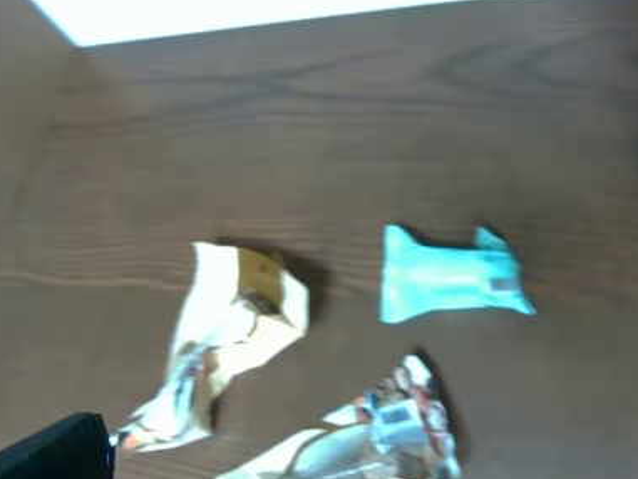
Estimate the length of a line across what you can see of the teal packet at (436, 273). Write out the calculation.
Real span ≈ 11.2 cm
Edge pixels: (384, 273), (518, 273)
Span in the image = 518 - 384 = 134 px
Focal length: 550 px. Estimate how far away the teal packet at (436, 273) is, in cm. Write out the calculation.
Distance = focal length * real span / span in the image = 550 * 11.2 / 134 = 46.0 cm
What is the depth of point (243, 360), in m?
0.488
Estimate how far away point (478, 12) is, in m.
0.599
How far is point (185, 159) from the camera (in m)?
0.627
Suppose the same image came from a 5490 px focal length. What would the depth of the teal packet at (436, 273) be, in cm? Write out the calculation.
Distance = focal length * real span / span in the image = 5490 * 11.2 / 134 = 458.9 cm
